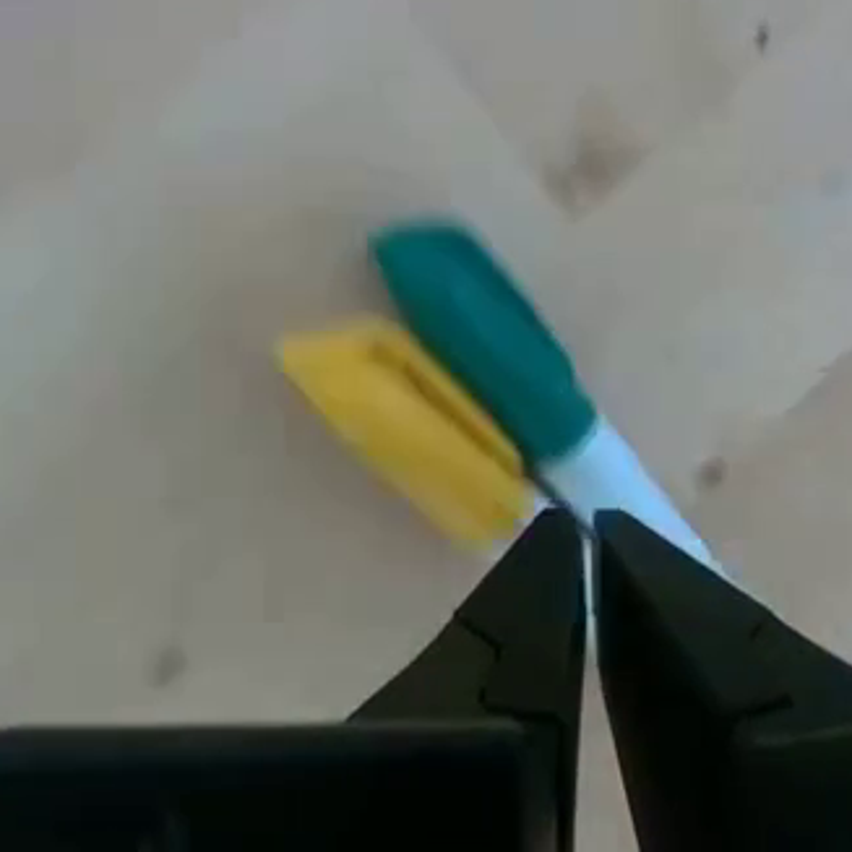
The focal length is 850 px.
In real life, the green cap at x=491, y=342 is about 0.04 m long.
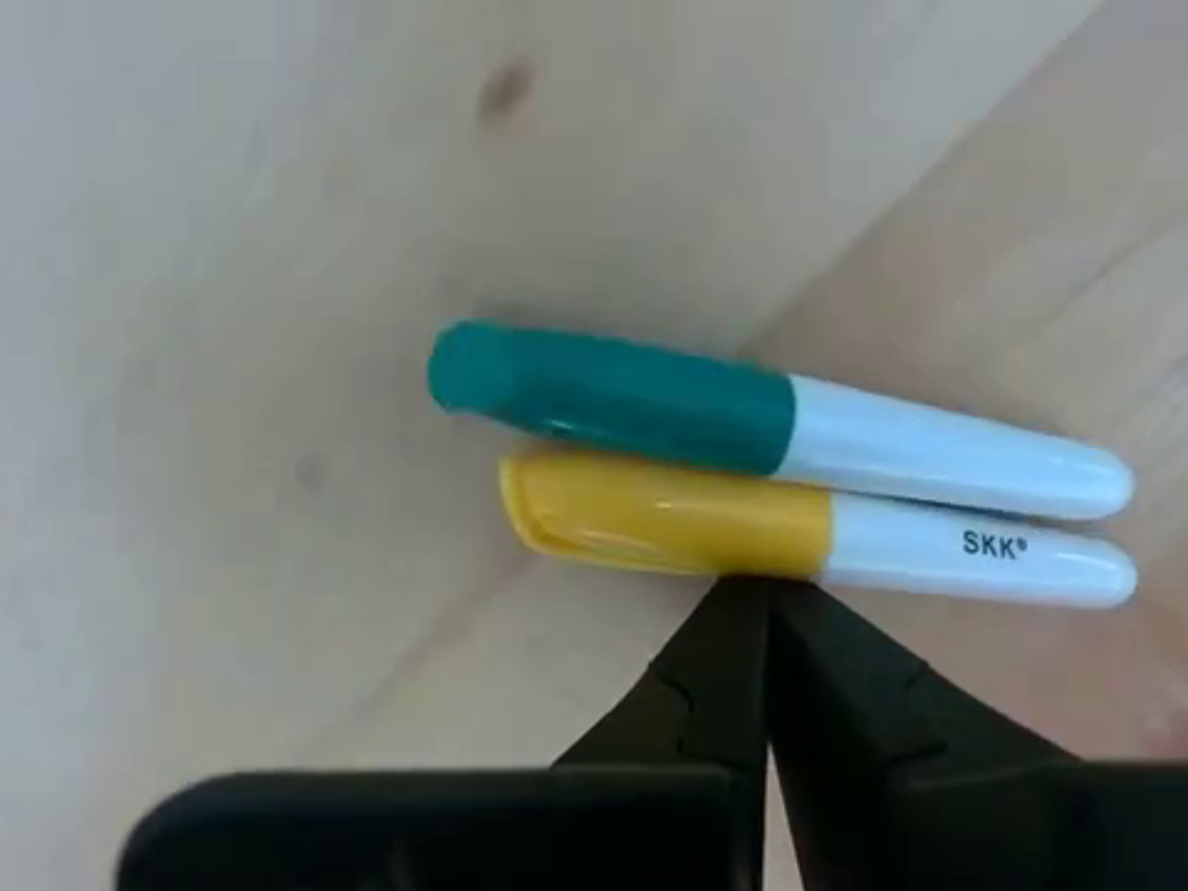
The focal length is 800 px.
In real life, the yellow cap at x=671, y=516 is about 0.04 m long.
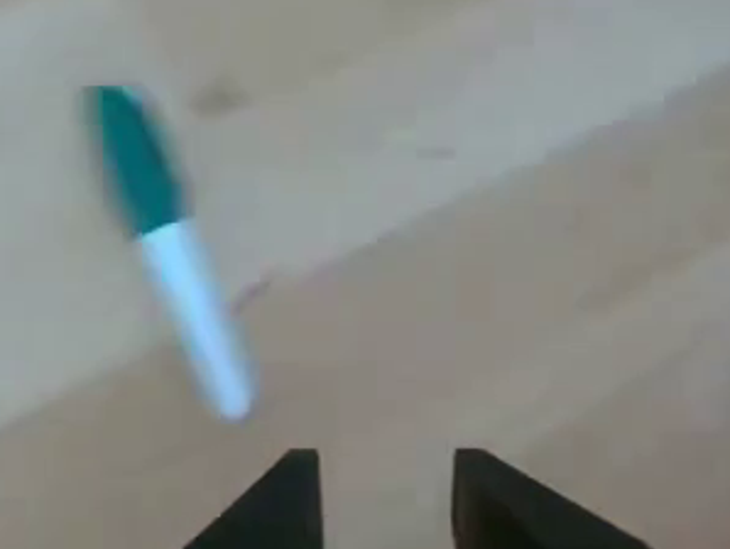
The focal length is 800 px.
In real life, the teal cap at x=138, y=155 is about 0.04 m long.
